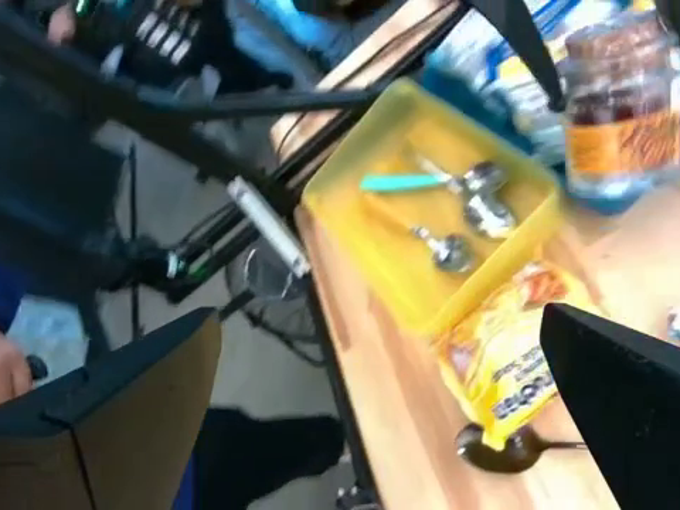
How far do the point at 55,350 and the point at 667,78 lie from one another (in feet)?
8.669

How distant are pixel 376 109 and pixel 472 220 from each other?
0.184m

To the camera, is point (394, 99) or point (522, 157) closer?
point (522, 157)

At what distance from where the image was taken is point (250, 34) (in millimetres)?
1630

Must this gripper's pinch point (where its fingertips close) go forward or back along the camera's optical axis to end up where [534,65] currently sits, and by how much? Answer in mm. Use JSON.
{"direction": "forward", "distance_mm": 55}

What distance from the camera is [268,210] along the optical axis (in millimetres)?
620

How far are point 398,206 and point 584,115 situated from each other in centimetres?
39.4

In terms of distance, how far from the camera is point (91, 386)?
0.225 ft

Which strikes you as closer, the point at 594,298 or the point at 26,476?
the point at 26,476

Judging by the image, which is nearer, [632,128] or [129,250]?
[632,128]

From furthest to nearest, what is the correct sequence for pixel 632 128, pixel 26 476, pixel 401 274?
pixel 401 274, pixel 632 128, pixel 26 476

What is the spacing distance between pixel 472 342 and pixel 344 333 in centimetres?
18.4

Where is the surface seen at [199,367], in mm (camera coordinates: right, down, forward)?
(-28, 23, 94)

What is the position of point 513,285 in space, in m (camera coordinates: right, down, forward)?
(0.152, 0.026, 0.400)

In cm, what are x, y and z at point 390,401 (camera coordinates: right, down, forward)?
(5.2, 15.2, 47.8)

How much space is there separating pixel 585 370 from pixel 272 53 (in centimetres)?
180.6

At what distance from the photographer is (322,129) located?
67.1 cm

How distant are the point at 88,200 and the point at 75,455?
10.912ft

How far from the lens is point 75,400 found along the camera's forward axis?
0.211 ft

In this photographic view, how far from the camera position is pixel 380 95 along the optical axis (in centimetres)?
54.2

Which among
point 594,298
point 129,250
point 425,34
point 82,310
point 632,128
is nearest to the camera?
point 632,128

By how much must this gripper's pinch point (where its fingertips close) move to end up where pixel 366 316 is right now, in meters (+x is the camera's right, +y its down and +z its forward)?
(0.018, 0.053, 0.424)

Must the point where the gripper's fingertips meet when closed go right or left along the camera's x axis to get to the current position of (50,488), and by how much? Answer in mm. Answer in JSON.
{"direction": "left", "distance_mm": 48}

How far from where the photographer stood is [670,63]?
146 mm

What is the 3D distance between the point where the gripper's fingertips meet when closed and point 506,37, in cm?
11.9

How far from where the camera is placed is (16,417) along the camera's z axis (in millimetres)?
60

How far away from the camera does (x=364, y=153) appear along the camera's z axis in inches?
23.60
